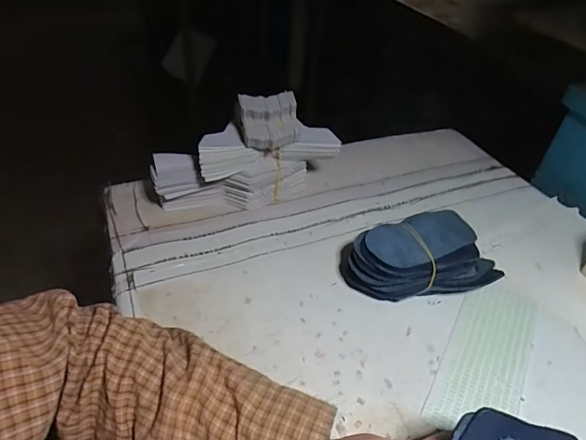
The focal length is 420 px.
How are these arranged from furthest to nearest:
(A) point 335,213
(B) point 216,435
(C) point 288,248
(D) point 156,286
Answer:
1. (A) point 335,213
2. (C) point 288,248
3. (D) point 156,286
4. (B) point 216,435

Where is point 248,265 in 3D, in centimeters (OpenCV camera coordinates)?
(-5.1, 5.3, 49.2)

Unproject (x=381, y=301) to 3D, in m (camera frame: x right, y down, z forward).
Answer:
(0.098, 0.090, 0.465)

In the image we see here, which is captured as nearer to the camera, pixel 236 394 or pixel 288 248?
pixel 236 394

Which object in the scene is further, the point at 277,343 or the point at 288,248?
the point at 288,248

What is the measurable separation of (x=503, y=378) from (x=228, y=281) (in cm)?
29.3

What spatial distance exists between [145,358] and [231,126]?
30.6 centimetres

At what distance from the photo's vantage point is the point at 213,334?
0.420 metres

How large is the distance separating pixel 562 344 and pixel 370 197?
0.289m

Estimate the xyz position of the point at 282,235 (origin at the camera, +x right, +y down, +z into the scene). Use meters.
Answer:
(-0.013, 0.020, 0.534)

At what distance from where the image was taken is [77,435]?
335 millimetres

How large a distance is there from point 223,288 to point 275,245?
9.0cm

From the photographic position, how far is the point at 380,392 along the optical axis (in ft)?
1.263

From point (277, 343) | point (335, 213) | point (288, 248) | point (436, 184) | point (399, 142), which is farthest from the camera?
point (399, 142)

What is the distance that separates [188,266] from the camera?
1.588 ft

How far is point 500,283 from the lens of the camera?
1.630ft

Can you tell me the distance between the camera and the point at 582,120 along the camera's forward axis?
2.062ft

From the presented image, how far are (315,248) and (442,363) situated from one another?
0.191 m

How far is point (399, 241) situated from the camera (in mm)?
460

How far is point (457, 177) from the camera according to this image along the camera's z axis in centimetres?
65.8

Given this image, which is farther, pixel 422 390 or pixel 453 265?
pixel 453 265

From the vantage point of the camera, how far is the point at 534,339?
443 millimetres

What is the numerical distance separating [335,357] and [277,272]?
12.1 cm
